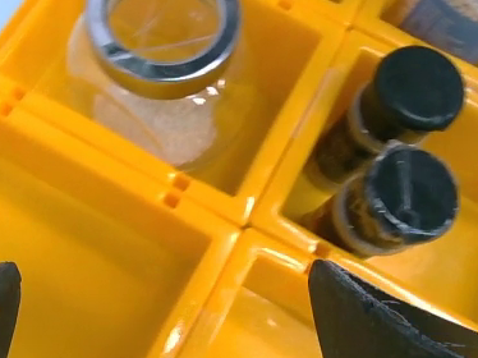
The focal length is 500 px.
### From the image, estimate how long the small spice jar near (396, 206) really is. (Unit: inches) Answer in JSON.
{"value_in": 2.2}

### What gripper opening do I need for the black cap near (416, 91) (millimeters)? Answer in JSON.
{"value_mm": 40}

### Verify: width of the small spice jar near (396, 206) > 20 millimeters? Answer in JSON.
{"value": true}

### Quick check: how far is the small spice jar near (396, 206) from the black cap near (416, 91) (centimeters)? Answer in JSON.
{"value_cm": 5.5}

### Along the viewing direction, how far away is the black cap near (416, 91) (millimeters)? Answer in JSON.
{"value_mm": 216}

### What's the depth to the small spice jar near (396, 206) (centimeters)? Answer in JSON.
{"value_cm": 20.0}

